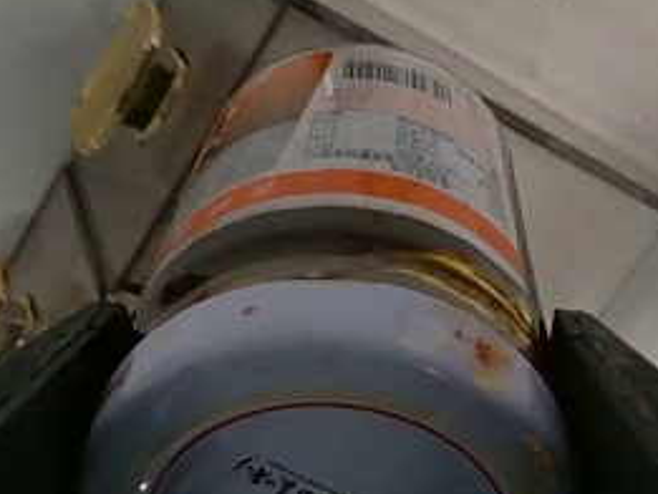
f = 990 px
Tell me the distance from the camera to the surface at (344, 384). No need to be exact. approx. 10 cm
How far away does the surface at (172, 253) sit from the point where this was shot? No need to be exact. approx. 13 cm
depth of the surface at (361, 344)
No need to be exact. approx. 10 cm
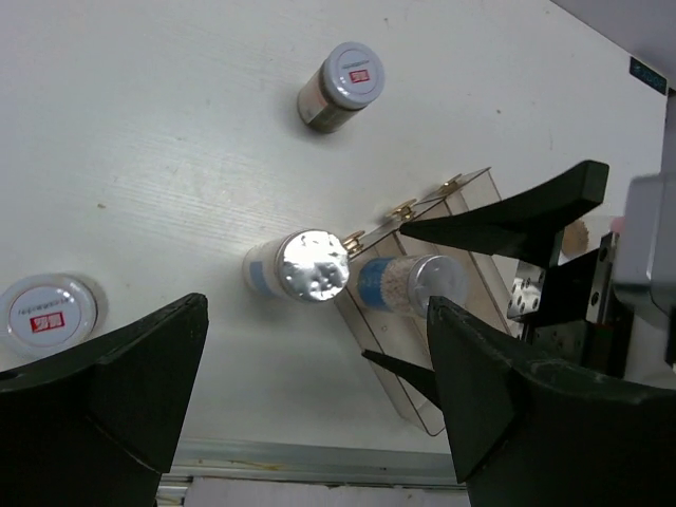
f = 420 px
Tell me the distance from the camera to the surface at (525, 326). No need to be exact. approx. 23 cm
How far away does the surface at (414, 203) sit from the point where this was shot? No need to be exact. approx. 49 cm
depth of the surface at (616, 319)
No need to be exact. approx. 16 cm
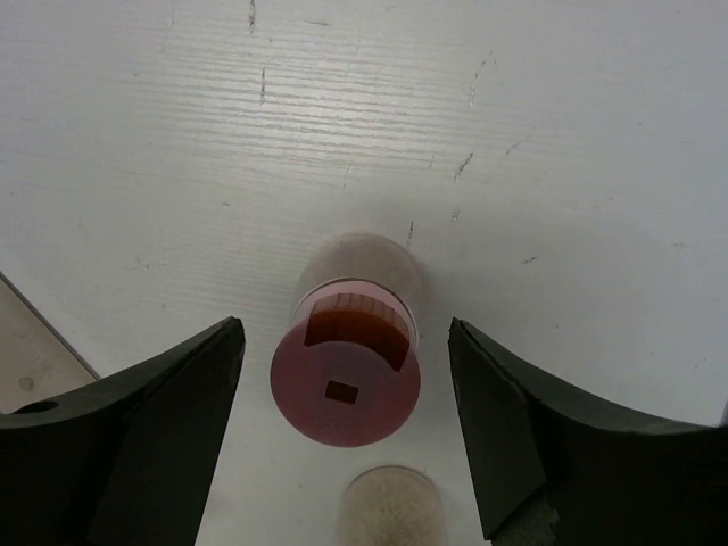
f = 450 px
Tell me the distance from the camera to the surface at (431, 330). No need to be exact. approx. 24 cm
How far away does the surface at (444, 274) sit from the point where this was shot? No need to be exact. approx. 24 cm
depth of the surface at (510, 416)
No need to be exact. approx. 9 cm
